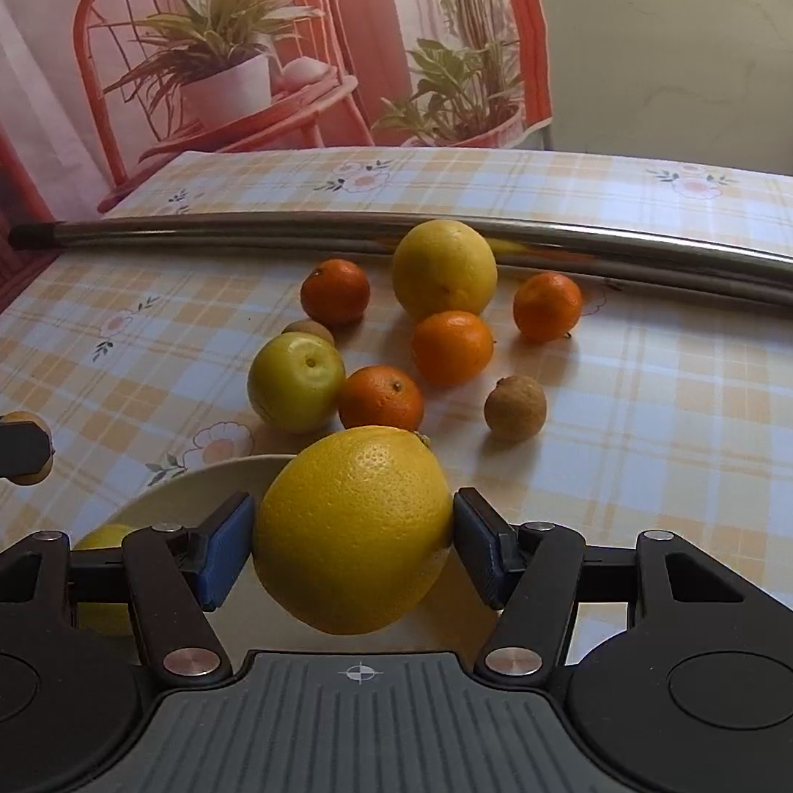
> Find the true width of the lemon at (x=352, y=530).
48 millimeters
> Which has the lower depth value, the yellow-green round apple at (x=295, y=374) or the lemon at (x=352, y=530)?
the lemon
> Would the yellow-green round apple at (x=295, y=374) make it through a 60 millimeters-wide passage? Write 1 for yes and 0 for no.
1
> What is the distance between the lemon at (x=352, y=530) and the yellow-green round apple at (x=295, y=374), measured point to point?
123 millimeters
